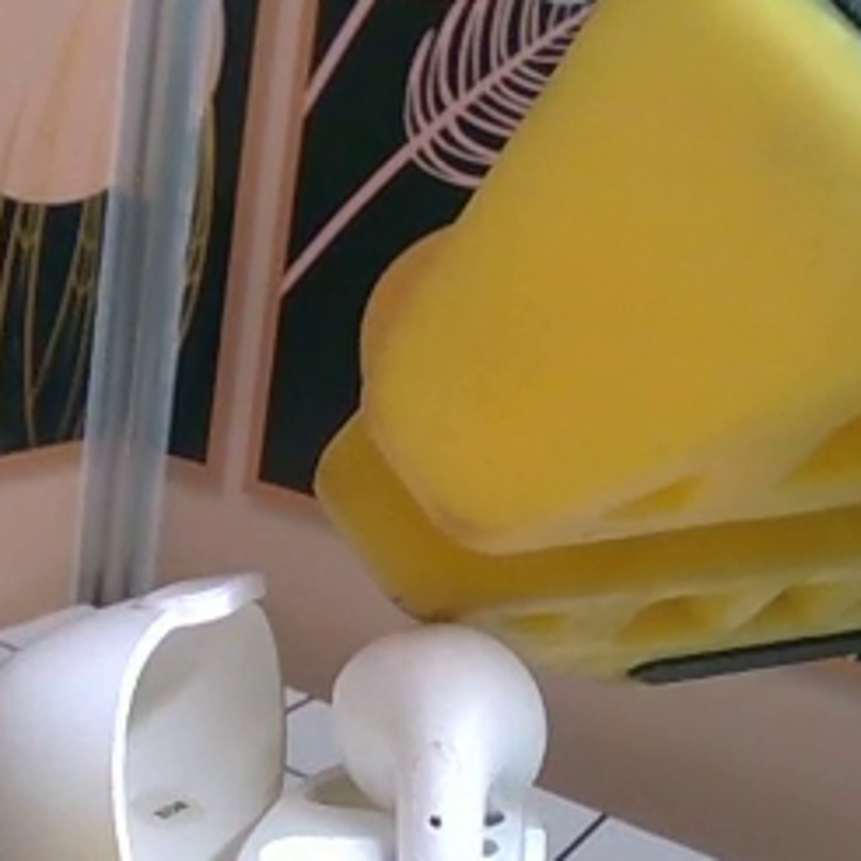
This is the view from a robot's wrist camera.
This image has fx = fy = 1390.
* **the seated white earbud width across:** 0.015 m
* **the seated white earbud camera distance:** 0.097 m
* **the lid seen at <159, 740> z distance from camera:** 0.094 m
